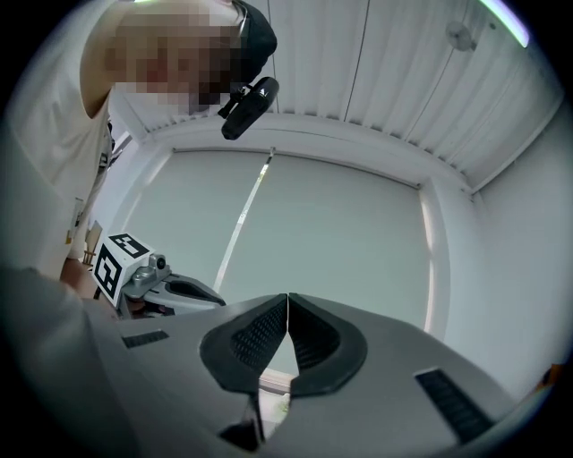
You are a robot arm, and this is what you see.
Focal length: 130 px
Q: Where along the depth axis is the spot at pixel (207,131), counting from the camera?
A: 149.1 cm
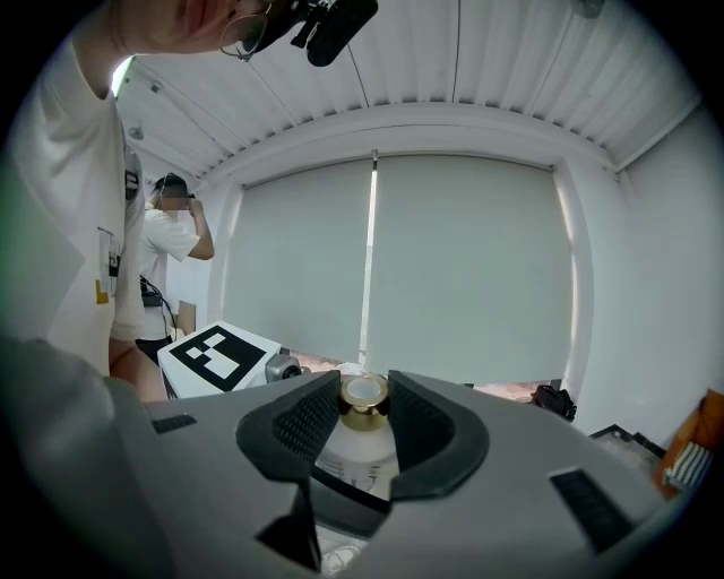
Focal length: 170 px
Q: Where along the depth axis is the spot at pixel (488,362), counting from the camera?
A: 110.3 cm
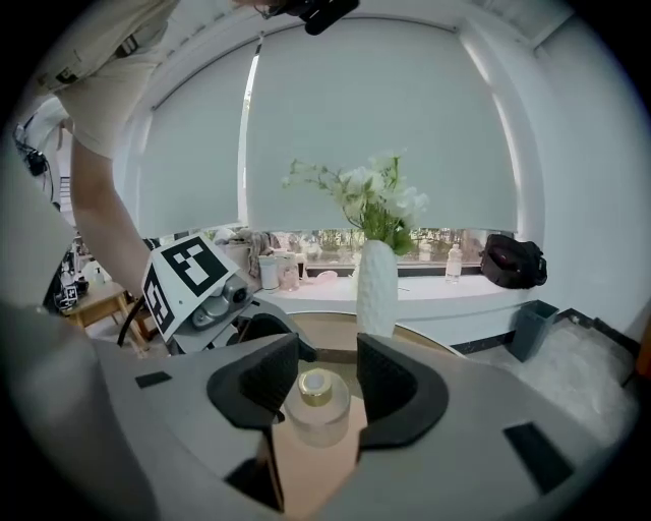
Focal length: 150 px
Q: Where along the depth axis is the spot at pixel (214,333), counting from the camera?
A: 12.5 cm
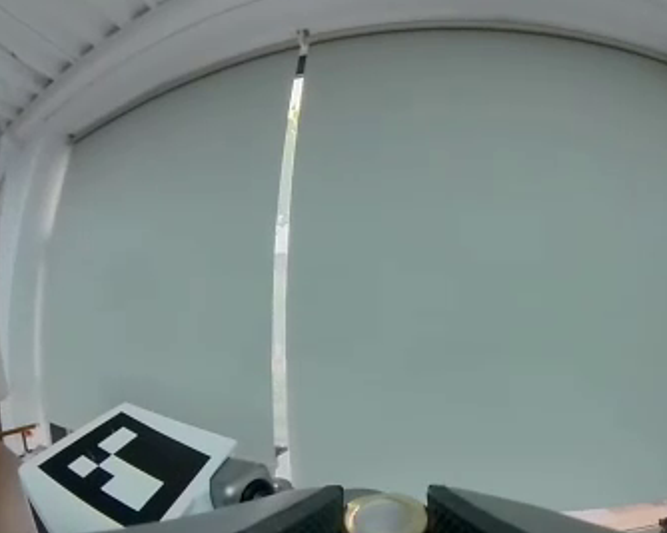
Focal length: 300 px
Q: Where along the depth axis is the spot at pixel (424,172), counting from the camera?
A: 108.6 cm
